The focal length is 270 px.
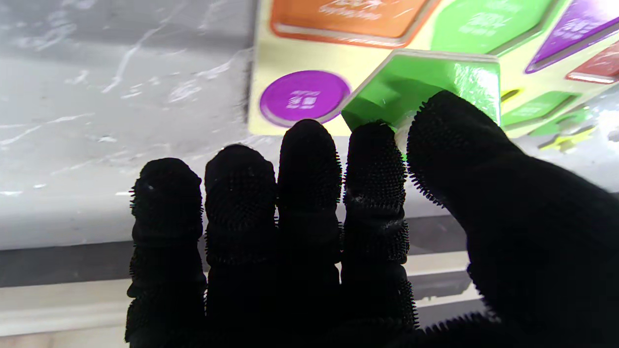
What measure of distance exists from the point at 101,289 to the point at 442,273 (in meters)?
0.607

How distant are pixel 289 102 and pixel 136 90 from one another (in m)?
0.074

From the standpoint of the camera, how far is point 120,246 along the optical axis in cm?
41.0

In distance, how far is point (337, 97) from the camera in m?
0.148

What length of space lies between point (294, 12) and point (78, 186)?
0.225 meters

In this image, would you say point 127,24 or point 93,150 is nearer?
point 127,24

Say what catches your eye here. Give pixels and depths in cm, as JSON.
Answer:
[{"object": "purple circle", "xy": [304, 97], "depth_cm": 14.4}, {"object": "board", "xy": [288, 56], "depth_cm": 11.5}]

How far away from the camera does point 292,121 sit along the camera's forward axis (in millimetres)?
162

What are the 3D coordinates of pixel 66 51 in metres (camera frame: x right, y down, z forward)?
(-0.094, -0.047, 0.100)

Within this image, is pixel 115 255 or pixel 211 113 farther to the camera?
pixel 115 255

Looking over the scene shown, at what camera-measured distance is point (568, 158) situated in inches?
13.10

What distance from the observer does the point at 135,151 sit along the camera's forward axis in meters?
0.175

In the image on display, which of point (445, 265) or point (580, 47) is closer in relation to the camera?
point (580, 47)

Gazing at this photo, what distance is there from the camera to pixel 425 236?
56.7 centimetres

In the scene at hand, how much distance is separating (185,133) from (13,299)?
42.7cm

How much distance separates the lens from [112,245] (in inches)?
16.04

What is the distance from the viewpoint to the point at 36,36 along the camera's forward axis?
0.305ft

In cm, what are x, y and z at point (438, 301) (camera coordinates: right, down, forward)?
(25.6, 25.4, 53.5)
